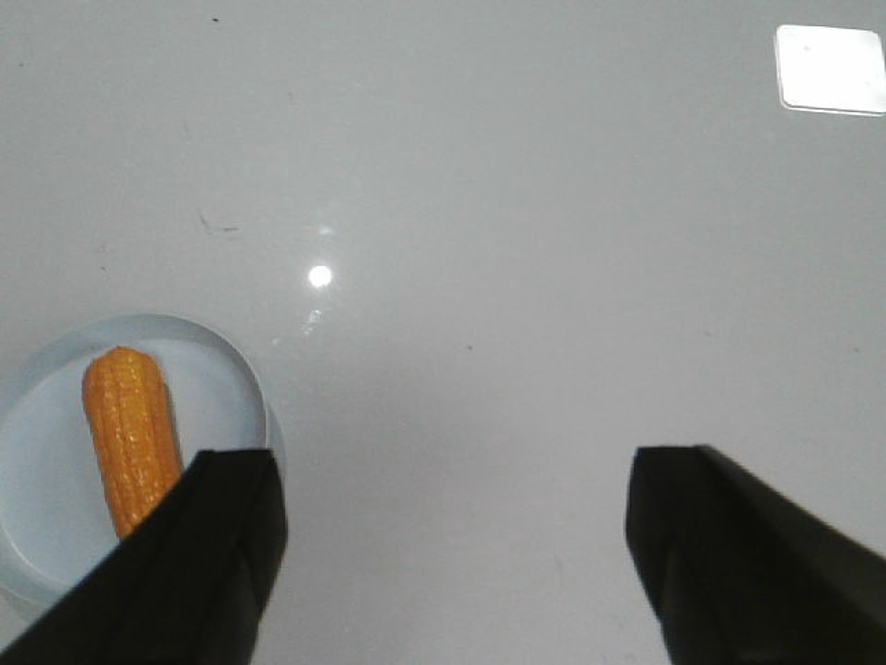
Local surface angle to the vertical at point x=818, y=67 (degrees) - 90°
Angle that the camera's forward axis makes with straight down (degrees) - 24°
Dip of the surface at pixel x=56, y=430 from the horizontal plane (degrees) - 1°
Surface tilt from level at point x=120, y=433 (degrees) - 14°
